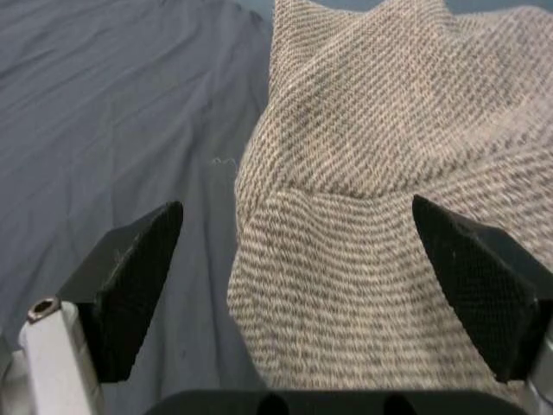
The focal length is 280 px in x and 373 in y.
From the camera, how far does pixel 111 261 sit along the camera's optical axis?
0.085 metres

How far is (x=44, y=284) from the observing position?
227 mm

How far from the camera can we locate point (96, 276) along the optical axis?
3.15 inches

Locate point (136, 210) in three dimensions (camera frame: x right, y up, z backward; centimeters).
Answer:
(-13.2, -0.1, -26.7)

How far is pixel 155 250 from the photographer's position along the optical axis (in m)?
0.102

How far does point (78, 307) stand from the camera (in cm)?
7.3

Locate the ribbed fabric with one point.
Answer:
(371, 217)

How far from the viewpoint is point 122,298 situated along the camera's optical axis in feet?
0.270

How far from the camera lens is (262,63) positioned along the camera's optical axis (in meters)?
0.417

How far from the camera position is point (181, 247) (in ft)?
0.798
